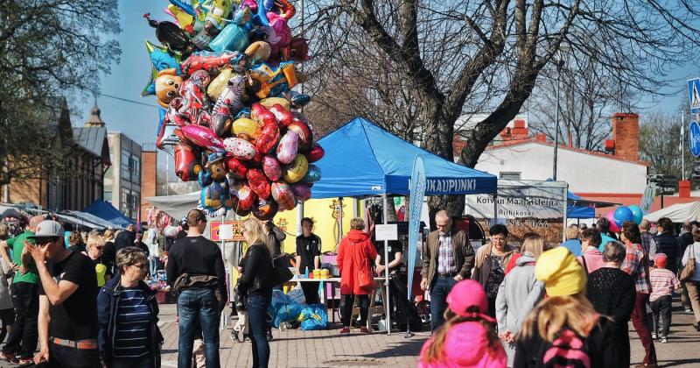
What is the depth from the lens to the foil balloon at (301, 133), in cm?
1673.0
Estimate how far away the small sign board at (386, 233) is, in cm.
2411.4
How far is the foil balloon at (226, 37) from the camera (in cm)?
1644.4
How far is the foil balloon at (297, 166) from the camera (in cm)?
1677.1
